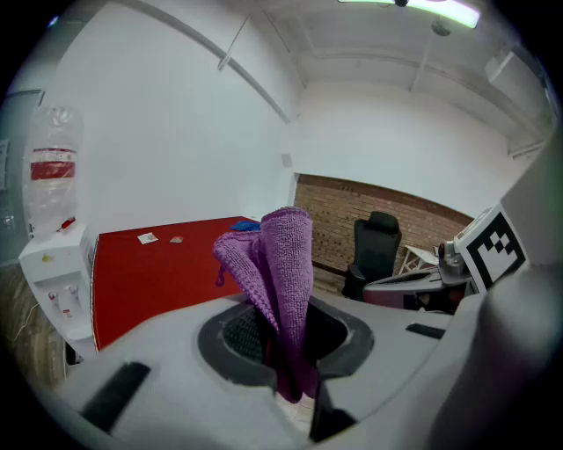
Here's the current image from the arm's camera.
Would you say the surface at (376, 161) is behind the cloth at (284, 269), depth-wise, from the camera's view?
yes
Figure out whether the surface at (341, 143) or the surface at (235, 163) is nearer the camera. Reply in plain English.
It looks like the surface at (235, 163) is nearer.
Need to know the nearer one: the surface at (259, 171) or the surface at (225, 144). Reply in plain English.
It looks like the surface at (225, 144) is nearer.
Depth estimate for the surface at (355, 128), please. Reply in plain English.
153 cm from the camera.
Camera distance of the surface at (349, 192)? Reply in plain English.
I'd say 183 cm.
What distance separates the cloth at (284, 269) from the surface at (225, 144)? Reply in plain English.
Estimated: 127 cm.
